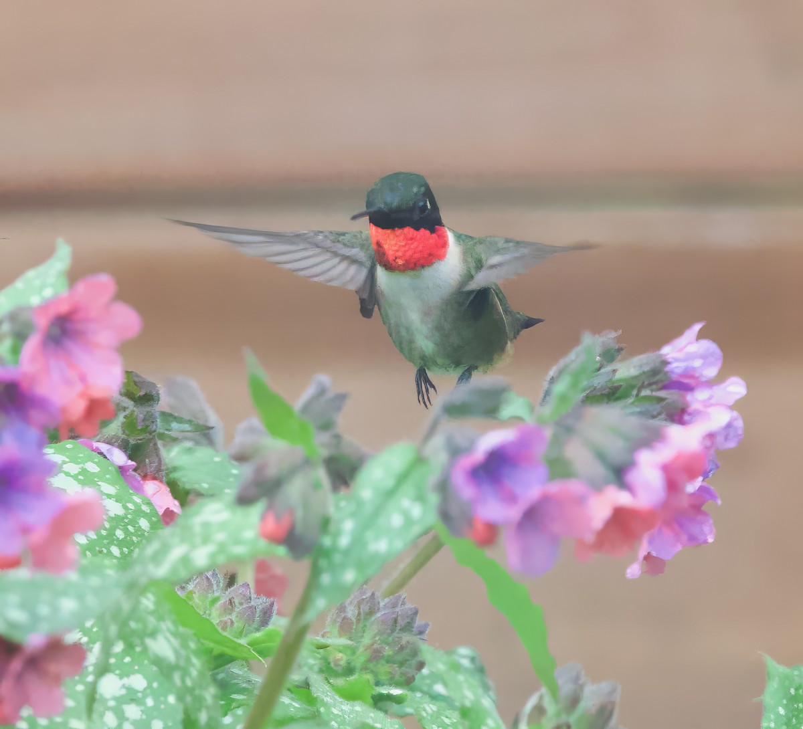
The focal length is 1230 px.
Measured from the camera, the spotted leaf at x=374, y=522 is 21.9 cm away.
The z-distance from the camera to the spot at pixel x=247, y=440 is 22.8 cm.
The camera sees the green leaf at x=507, y=603 at a depth of 24.9 cm.
From the lens, the flower cluster at x=621, y=501 is about 22.3 cm away.
The distance from the camera to the spot at pixel x=255, y=496 is 22.1 cm.
The photo places the spot at pixel x=83, y=461 at a depth of 29.6 cm.
The camera sees the spot at pixel x=41, y=409 at a depth of 22.4 cm.
